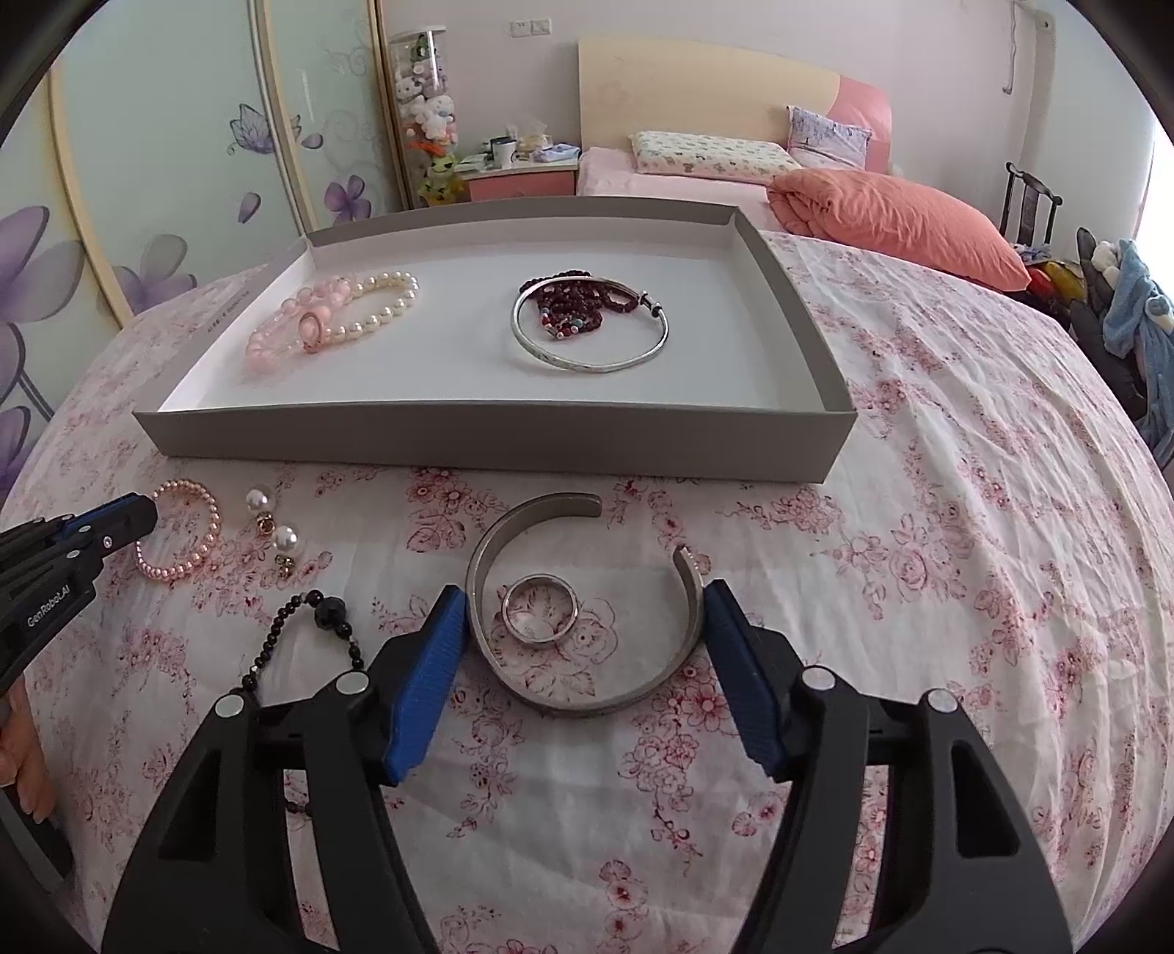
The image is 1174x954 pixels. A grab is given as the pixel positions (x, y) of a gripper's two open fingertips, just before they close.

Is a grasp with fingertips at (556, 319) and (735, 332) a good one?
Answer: No

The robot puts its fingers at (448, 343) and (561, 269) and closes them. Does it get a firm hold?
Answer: No

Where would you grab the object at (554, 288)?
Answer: [[495, 330], [682, 324]]

